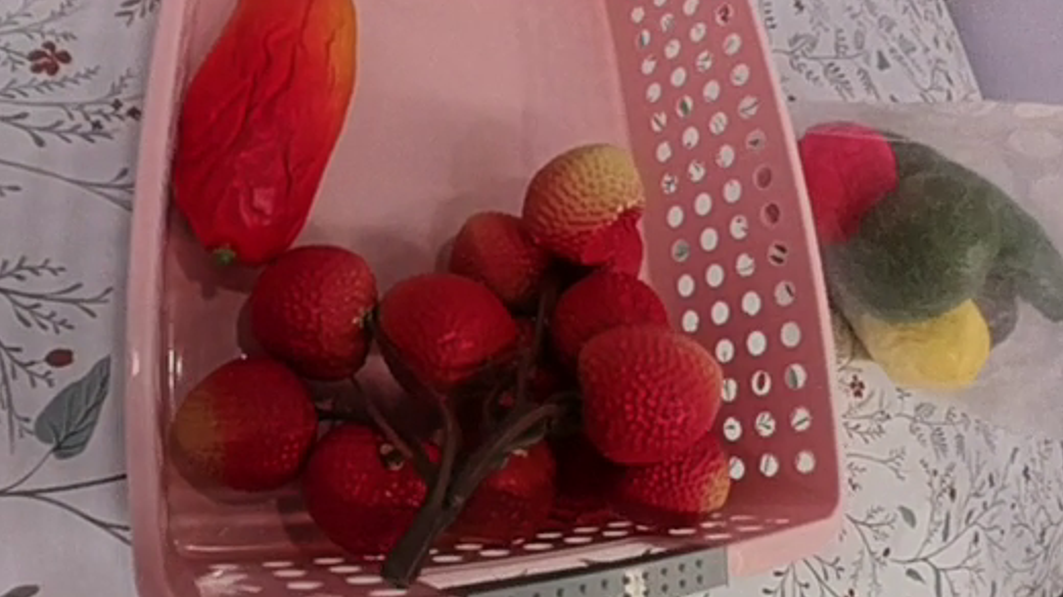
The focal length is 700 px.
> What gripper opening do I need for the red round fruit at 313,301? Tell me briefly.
Roughly 0.033 metres.
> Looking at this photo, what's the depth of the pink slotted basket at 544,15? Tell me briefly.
0.292 metres from the camera.
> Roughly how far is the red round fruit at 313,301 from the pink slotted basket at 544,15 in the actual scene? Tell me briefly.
approx 0.194 metres
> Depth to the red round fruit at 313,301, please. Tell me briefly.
Approximately 0.177 metres.
